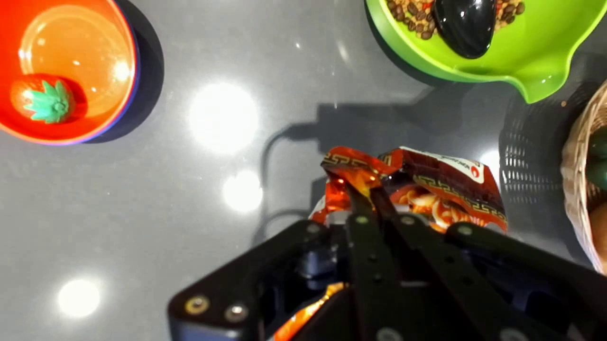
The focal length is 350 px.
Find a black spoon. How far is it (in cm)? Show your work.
Position in the image: (464, 17)
Edges: (438, 29), (493, 29)
Size in pixels = 493 - 438 = 55 px
Physical size ≈ 4.7 cm
Distance = focal length * physical size / size in pixels = 350 * 4.7 / 55 = 29.9 cm
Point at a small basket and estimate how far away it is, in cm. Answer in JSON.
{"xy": [584, 197], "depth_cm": 30.8}
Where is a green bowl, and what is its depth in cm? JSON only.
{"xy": [525, 60], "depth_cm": 29.8}
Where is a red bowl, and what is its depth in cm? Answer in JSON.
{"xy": [66, 37], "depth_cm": 31.5}
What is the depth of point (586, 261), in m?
0.381
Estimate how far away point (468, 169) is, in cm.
16.9
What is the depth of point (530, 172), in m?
0.364
